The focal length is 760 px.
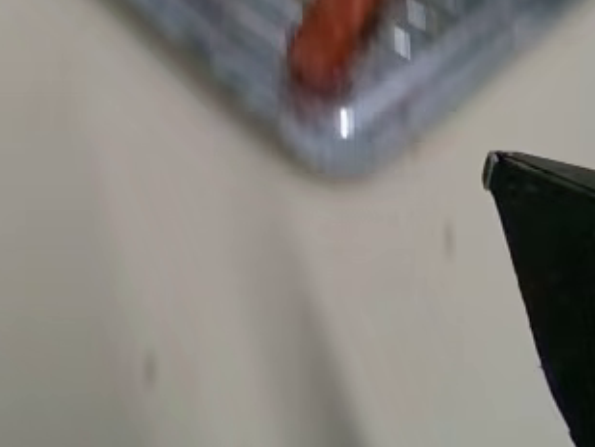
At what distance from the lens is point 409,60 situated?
9.25 inches

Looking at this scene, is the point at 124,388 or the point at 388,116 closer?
the point at 124,388

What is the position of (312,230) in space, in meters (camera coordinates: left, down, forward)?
(-0.004, 0.001, 0.205)

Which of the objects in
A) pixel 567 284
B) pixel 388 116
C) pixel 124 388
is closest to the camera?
pixel 567 284

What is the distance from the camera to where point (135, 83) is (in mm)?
228

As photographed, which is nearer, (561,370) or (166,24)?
(561,370)

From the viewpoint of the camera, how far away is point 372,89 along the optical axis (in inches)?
8.89

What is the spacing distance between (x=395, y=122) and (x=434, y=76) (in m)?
0.023

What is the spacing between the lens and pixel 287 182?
0.698 ft

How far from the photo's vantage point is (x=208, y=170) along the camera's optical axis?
213mm

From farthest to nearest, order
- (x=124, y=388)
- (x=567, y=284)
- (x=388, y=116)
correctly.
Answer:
1. (x=388, y=116)
2. (x=124, y=388)
3. (x=567, y=284)

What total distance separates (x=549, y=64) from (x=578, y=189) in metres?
0.175

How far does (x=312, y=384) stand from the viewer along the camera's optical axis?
18.2 cm

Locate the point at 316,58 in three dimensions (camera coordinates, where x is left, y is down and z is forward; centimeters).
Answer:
(-0.5, -4.7, 21.5)

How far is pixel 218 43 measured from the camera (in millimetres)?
234

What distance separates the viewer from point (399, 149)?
8.68 inches

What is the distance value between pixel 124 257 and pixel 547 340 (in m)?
0.126

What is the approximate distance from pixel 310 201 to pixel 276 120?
2.7 cm

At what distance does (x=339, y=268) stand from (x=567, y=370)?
0.112 meters

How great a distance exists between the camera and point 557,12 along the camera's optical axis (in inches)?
10.08

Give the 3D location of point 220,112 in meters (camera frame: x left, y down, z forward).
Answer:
(0.023, -0.033, 0.224)

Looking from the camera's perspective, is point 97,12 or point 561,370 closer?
point 561,370

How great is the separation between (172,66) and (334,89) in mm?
52
